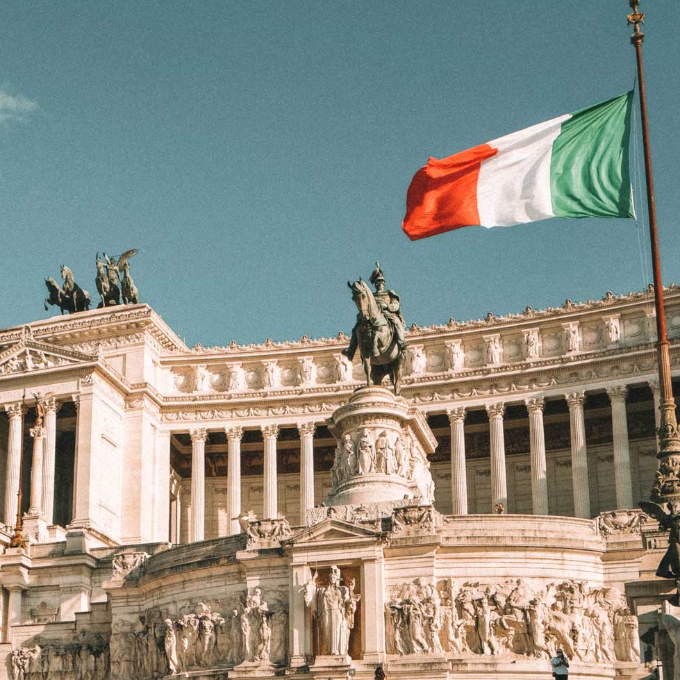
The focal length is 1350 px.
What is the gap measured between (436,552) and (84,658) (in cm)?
1470

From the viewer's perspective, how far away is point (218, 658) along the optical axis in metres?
42.9

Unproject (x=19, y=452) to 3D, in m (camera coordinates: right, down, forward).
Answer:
(-18.39, 6.46, 77.55)

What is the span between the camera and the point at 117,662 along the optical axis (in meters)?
47.0

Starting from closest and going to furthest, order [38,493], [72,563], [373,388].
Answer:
[373,388] < [72,563] < [38,493]

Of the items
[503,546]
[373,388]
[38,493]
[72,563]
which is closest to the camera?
[503,546]

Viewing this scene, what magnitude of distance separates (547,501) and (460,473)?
5267 millimetres

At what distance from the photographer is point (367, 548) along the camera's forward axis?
41.4 m

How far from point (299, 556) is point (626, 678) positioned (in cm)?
1048

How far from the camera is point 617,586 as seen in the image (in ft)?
139

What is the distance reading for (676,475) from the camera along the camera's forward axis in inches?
1102

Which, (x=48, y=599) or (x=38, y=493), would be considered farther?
(x=38, y=493)

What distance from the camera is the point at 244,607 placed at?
139ft

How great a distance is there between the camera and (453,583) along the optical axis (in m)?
41.2

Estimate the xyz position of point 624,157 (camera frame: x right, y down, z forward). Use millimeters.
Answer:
(7337, -4718, 34803)

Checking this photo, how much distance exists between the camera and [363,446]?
47.9 metres

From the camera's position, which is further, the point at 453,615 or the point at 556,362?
the point at 556,362

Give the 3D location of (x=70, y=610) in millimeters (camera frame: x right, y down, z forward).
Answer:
(-12067, 12128, 60529)

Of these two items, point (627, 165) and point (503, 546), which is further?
point (503, 546)

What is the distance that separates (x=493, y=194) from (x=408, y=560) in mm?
11593

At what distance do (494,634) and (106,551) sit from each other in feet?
96.3

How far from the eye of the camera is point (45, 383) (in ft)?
259

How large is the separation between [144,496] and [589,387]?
26.7 meters
